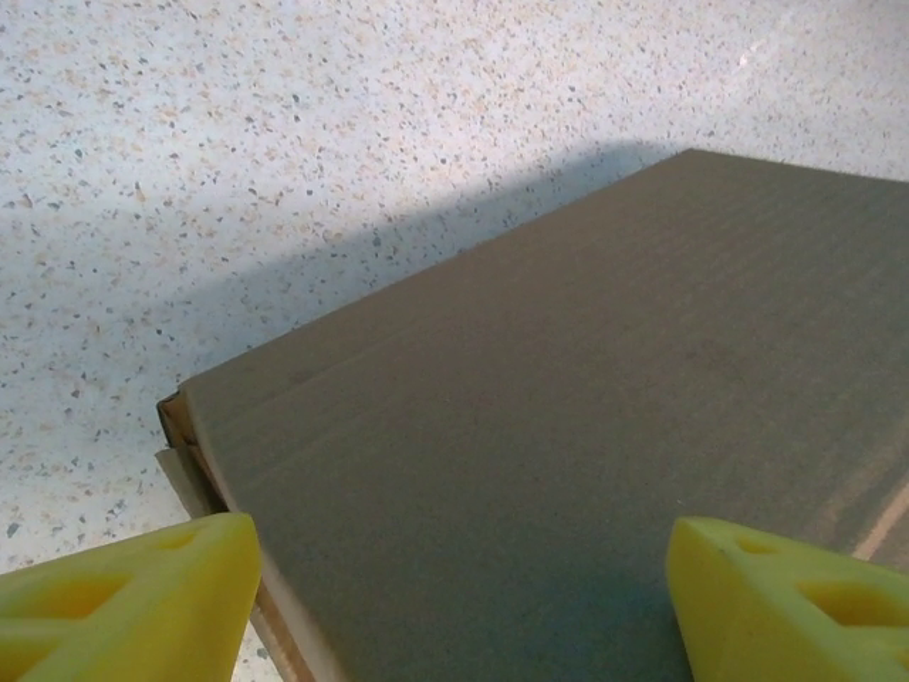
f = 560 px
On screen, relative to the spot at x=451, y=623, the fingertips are higher.
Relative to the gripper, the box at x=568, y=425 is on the right.
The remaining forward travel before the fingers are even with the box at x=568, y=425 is 5 centimeters.
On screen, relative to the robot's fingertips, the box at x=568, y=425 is higher.
